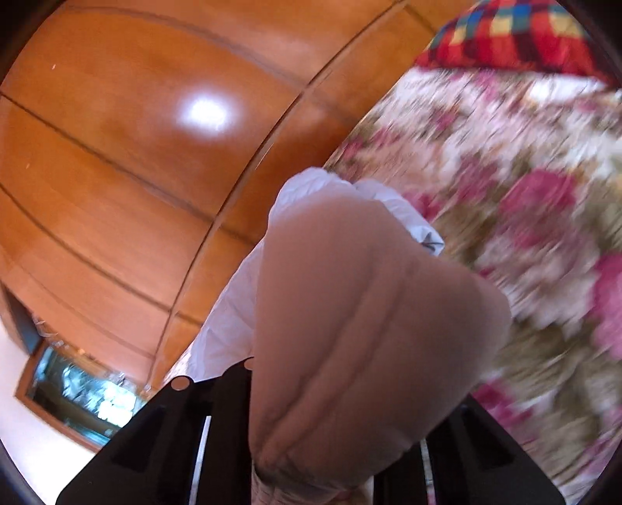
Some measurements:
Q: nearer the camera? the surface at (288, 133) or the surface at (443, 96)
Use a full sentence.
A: For the surface at (288, 133) versus the surface at (443, 96), closer to the camera is the surface at (443, 96).
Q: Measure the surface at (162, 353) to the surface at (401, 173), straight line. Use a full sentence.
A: The surface at (162, 353) and the surface at (401, 173) sit about 1091 mm from each other.
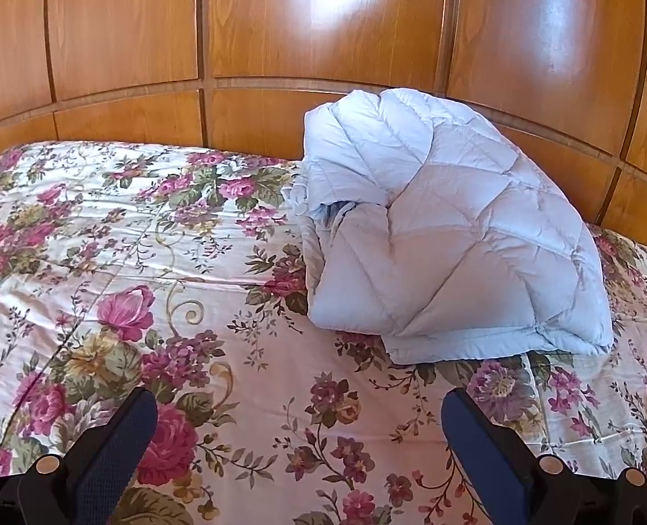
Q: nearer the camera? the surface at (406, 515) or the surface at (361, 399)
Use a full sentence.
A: For the surface at (406, 515) versus the surface at (361, 399), closer to the camera is the surface at (406, 515).
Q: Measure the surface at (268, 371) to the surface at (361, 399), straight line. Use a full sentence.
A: The surface at (268, 371) and the surface at (361, 399) sit about 69 mm from each other.
